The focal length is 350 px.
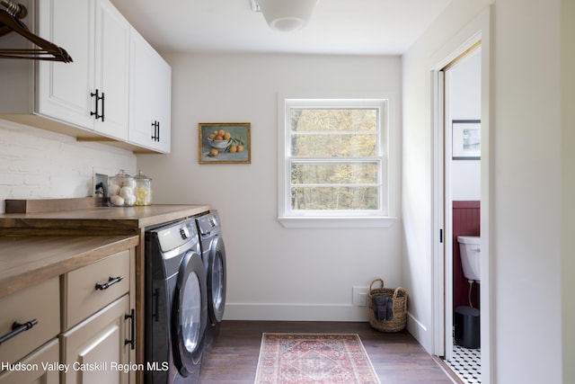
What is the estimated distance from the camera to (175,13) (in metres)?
2.26

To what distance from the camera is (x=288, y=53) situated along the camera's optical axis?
2939mm

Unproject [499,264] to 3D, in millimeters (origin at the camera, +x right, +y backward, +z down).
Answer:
(1016, -1651, 348)

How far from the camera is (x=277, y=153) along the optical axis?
9.75 ft

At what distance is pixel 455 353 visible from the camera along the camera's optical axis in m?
2.46

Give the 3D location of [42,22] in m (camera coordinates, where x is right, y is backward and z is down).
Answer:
(-0.98, -1.38, -0.67)

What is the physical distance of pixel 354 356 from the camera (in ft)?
7.70

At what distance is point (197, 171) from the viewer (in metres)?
2.97

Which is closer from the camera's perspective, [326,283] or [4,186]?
[4,186]

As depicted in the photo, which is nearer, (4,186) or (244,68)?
(4,186)

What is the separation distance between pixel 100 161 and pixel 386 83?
2.36 meters

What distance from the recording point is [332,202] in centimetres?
308

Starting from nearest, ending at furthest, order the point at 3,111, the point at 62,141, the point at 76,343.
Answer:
the point at 76,343 < the point at 3,111 < the point at 62,141

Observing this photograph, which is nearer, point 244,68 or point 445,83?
point 445,83

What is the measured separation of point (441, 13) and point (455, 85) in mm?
968

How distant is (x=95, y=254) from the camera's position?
1.07 m

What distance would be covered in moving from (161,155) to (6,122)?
1.35 metres

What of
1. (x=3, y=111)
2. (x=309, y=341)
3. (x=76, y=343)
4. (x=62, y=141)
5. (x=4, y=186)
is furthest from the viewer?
(x=309, y=341)

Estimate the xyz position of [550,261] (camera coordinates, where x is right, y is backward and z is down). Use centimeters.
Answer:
(100, -132, 26)

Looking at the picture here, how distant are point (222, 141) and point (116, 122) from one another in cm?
105

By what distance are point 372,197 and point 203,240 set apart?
165 centimetres

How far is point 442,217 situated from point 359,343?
1099 mm

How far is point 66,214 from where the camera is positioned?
5.39 feet
